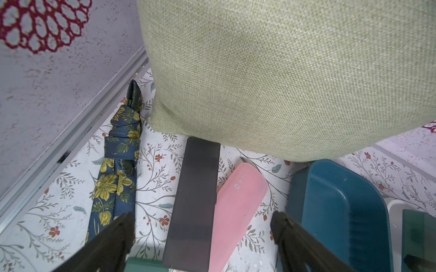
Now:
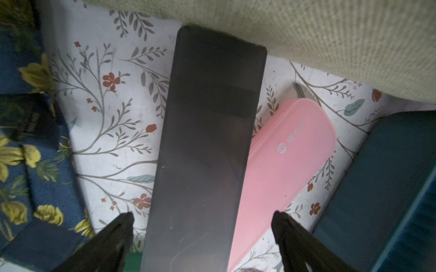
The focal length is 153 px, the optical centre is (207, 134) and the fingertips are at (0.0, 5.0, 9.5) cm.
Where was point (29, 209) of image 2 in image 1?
[111, 216]
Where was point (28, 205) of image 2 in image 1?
[112, 214]
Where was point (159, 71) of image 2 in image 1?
[178, 153]
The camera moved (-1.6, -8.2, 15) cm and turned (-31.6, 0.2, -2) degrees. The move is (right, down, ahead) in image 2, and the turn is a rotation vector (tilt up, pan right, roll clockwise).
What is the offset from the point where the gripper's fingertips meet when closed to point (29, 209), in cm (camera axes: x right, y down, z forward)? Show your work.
Same point in image 1: (111, 216)
Lens distortion: small
Corrected for the turn = (111, 216) rotated by (31.6, -0.2, 2) degrees = (120, 122)
Disparity in x = 120 - 29 = 91 px
Pixels from centre = 120 - 207 = -87 px
Depth = (focal length × move right - pixels from centre × move ahead) / disparity = (153 × (-1.6) - (-87) × 15) / 91 = (-244.8 - (-1305)) / 91 = 1060.2 / 91 = 11.7 cm
Right of the camera ≈ -13.7 cm
Down from the camera ≈ 5.4 cm
Offset = (right, down, depth) - fingertips = (-13.7, 5.4, 11.7) - (0.0, 5.0, 9.5) = (-13.7, 0.4, 2.2) cm
Would the fingertips close on that exact spot? no
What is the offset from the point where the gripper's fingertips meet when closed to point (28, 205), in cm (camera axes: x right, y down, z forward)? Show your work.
Same point in image 1: (112, 214)
Lens distortion: small
Corrected for the turn = (112, 214) rotated by (31.6, -0.2, 2) degrees = (120, 120)
Disparity in x = 120 - 28 = 92 px
Pixels from centre = 120 - 207 = -87 px
Depth = (focal length × move right - pixels from centre × move ahead) / disparity = (153 × (-1.6) - (-87) × 15) / 92 = (-244.8 - (-1305)) / 92 = 1060.2 / 92 = 11.5 cm
Right of the camera ≈ -13.5 cm
Down from the camera ≈ 5.0 cm
Offset = (right, down, depth) - fingertips = (-13.5, 5.0, 11.5) - (0.0, 5.0, 9.5) = (-13.5, 0.0, 2.0) cm
Would the fingertips close on that exact spot? no
